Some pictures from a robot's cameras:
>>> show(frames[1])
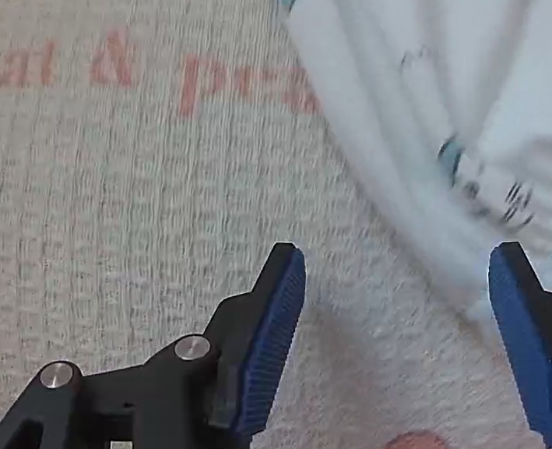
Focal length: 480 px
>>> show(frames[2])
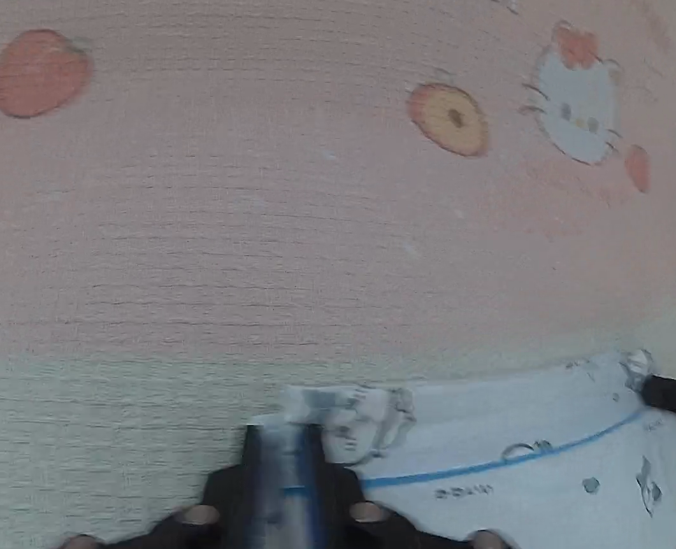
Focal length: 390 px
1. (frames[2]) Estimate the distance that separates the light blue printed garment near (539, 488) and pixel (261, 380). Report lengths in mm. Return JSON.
{"result_mm": 132}
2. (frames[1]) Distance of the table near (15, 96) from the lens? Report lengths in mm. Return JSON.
{"result_mm": 174}
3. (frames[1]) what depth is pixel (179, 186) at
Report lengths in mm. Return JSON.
{"result_mm": 163}
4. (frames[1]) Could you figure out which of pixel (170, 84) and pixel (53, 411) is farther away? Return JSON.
{"result": "pixel (170, 84)"}
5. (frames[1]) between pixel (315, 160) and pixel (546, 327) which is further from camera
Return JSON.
{"result": "pixel (315, 160)"}
